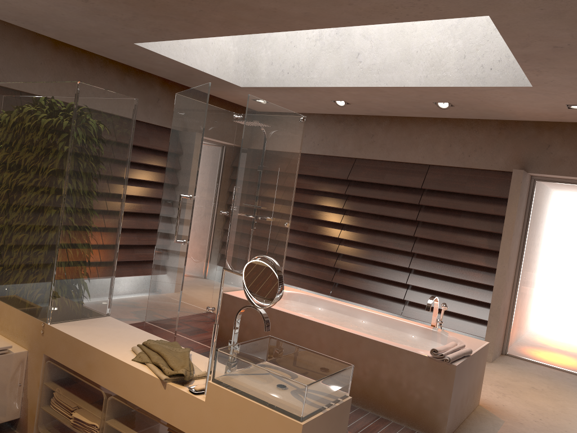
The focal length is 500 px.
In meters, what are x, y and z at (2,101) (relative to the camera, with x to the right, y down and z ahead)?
(-1.62, -0.65, 2.83)

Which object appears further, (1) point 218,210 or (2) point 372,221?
(2) point 372,221

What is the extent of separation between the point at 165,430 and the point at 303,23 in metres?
2.46

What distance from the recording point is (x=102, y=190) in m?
2.60

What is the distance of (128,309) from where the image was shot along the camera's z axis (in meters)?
5.17

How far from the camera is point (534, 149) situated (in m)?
5.23

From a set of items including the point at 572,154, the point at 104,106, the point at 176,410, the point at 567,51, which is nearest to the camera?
the point at 176,410

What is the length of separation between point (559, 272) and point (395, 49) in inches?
116

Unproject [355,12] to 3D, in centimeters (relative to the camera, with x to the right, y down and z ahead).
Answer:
(39, -117, 286)

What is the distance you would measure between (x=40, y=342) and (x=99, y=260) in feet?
1.60

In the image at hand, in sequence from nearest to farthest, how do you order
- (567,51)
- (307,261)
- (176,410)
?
(176,410) < (567,51) < (307,261)

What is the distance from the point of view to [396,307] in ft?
19.5

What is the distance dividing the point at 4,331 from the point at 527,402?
391 cm

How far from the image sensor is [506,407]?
3954mm

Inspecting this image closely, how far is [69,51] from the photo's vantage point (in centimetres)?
492

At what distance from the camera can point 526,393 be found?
4348 mm

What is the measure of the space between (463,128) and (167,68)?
3303 millimetres

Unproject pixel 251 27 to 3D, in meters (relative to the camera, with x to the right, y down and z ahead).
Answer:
(-0.25, -1.28, 3.40)

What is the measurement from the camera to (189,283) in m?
5.21

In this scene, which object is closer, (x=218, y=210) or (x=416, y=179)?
(x=218, y=210)

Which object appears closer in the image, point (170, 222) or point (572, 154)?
point (170, 222)

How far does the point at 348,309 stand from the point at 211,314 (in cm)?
168

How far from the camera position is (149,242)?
600cm
